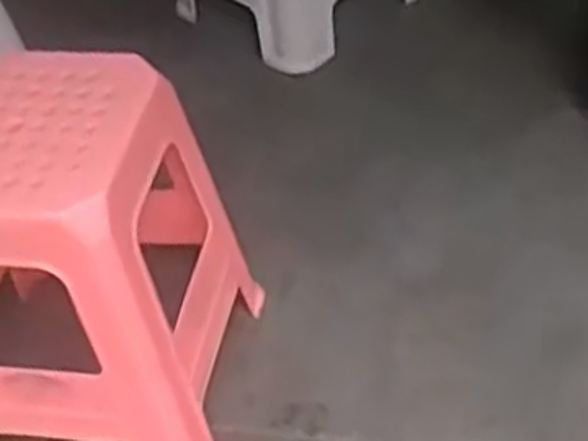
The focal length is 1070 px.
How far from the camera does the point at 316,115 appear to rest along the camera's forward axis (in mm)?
2015

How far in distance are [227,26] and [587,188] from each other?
30.33 inches

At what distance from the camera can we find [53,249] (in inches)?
44.09

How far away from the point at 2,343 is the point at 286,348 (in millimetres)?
427

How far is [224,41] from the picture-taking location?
82.70 inches

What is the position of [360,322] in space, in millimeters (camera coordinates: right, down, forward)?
(96, 149, 1547)

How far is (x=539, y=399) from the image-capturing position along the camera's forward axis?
1.45m

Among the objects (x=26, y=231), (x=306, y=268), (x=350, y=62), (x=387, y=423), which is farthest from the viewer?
(x=350, y=62)

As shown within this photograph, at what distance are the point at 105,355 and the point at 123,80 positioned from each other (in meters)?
0.31

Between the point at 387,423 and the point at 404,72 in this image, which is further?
the point at 404,72

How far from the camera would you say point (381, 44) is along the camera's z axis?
2.09m

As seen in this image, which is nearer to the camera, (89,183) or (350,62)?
(89,183)

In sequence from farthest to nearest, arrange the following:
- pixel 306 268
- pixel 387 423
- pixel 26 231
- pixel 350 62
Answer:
pixel 350 62, pixel 306 268, pixel 387 423, pixel 26 231

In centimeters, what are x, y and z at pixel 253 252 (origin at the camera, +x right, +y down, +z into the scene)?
(-6.1, 4.9, 164.6)

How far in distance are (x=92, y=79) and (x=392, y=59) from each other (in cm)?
100.8

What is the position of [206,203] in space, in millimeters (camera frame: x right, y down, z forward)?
(-114, -22, 1410)

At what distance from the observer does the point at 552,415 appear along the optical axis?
4.692 ft

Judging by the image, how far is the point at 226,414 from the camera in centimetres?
143.5

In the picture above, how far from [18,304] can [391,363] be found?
549 millimetres

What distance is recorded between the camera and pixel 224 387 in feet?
4.77

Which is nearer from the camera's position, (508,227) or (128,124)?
(128,124)

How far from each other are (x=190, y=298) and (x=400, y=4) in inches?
38.66

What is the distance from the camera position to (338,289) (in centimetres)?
160.4
